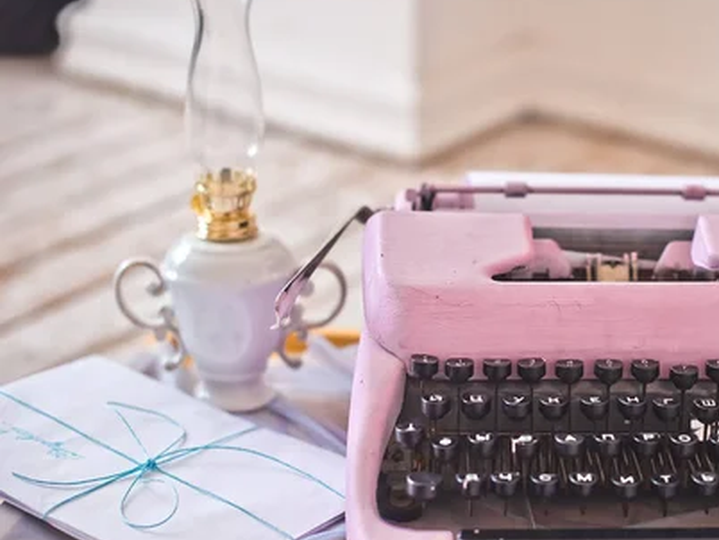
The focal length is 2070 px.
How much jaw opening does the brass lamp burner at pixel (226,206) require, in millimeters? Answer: 41 mm
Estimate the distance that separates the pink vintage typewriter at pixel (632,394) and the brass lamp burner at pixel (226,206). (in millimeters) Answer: 261 mm
